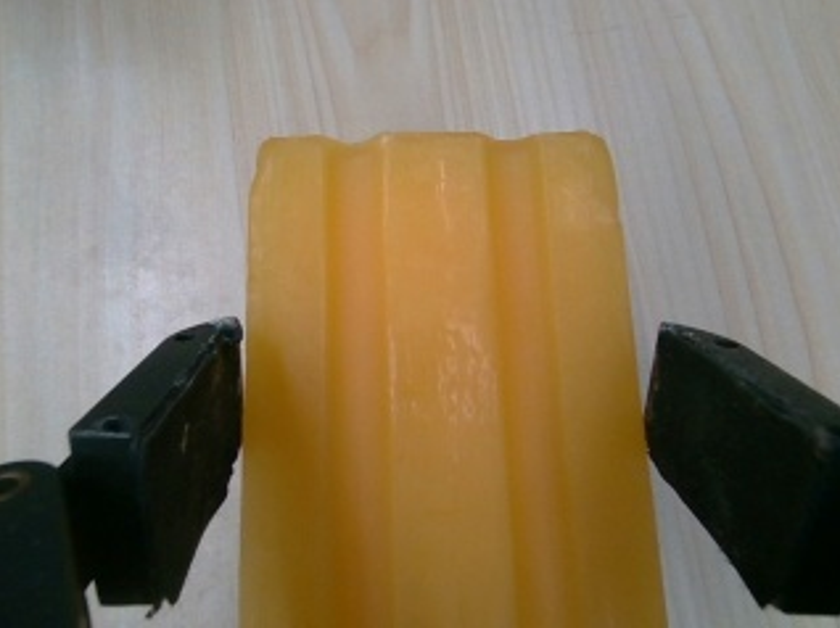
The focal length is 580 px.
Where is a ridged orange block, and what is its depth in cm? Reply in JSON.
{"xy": [450, 391], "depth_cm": 10.1}
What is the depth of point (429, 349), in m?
0.103
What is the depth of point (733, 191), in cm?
20.2
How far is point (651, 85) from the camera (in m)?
0.211
